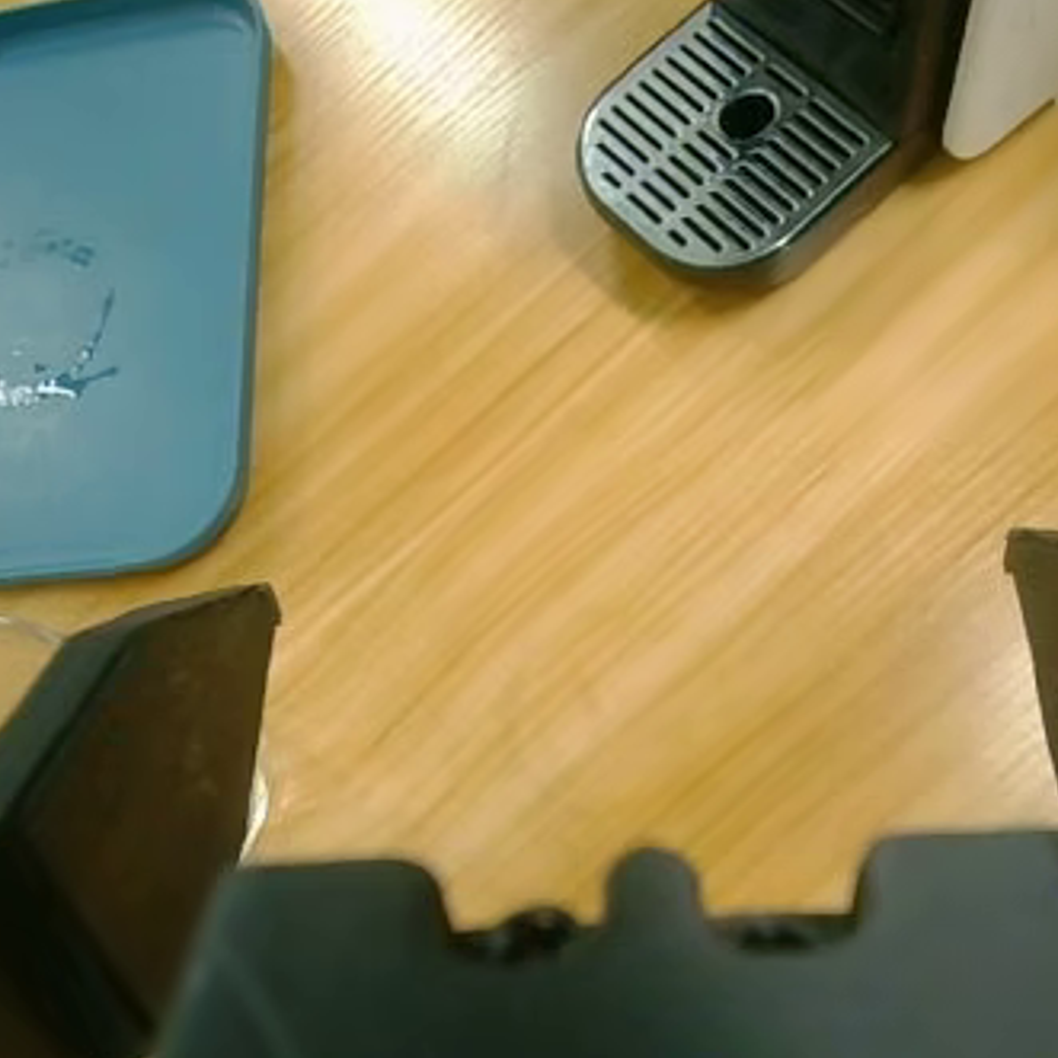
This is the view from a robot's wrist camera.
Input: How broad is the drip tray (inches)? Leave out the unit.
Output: 3.4
